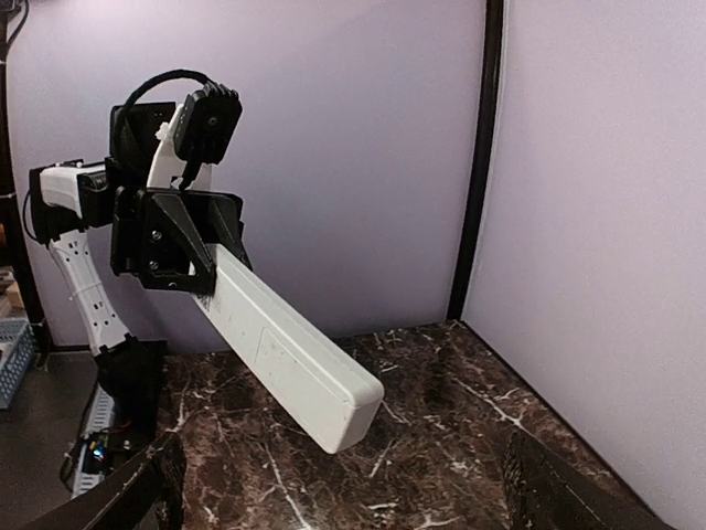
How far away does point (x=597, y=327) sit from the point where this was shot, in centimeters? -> 55.9 cm
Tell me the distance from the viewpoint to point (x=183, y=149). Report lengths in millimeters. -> 230 mm
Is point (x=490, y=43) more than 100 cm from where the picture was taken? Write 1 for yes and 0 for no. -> 0
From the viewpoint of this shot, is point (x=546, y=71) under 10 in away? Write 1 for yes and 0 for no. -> 0
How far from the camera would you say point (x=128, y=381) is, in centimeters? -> 49.6 cm
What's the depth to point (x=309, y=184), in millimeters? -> 729 mm
